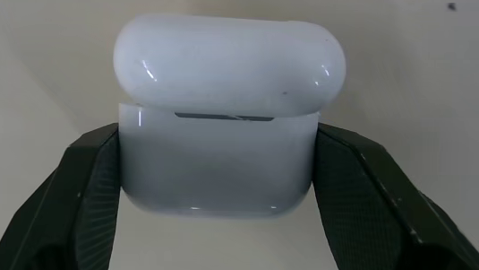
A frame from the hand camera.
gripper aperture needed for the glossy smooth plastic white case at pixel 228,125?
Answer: 4.9 cm
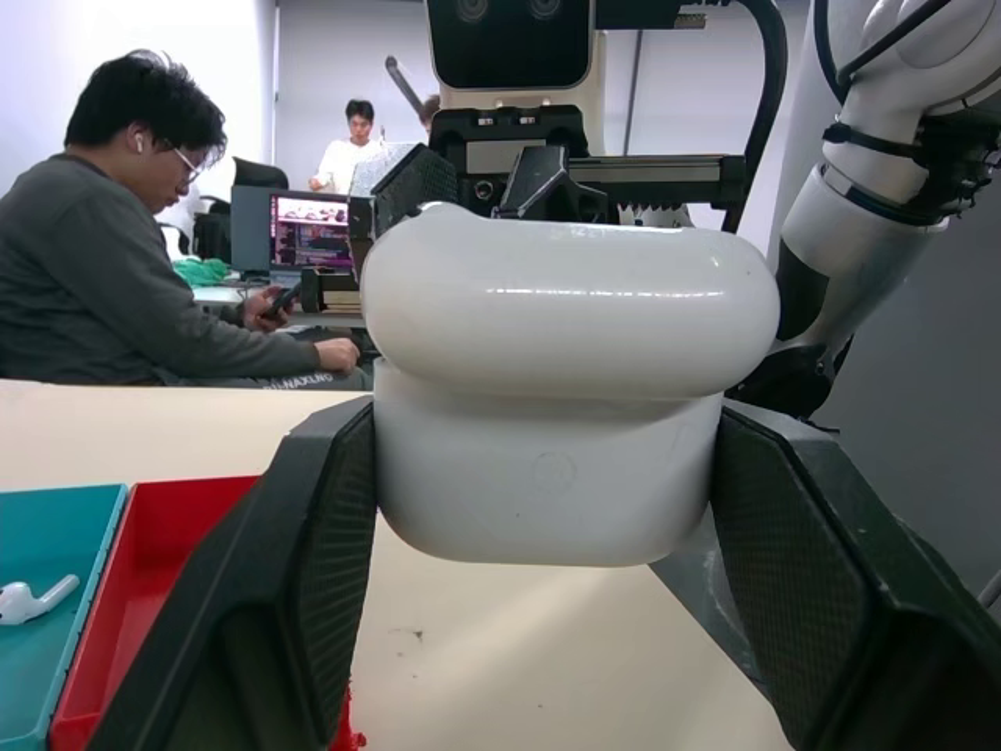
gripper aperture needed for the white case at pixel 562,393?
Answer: 5.0 cm
